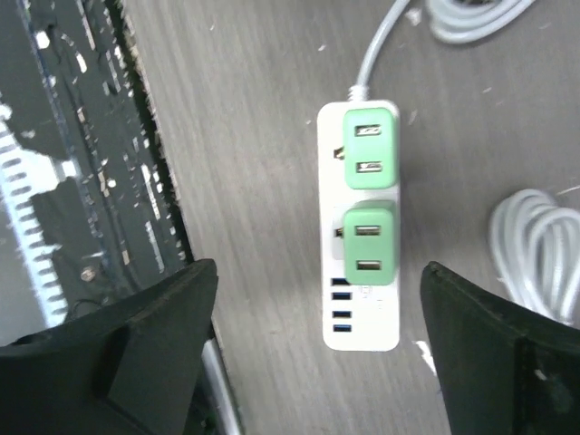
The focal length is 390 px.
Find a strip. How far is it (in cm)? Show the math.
Pixel: (362, 321)
Edges: (355, 351), (362, 63)
Size in pixels = sqrt((362 - 355)^2 + (351 - 63)^2) = 288 px
Real size: about 18.5 cm
Distance = focal length * real size / size in pixels = 390 * 18.5 / 288 = 25.1 cm
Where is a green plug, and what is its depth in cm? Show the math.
Pixel: (368, 239)
Edges: (343, 242), (397, 242)
Size in pixels = 397 - 343 = 54 px
Real size: about 2.7 cm
Distance = focal length * real size / size in pixels = 390 * 2.7 / 54 = 19.5 cm
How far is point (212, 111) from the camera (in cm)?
27.6
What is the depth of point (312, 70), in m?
0.264
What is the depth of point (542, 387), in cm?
6.4
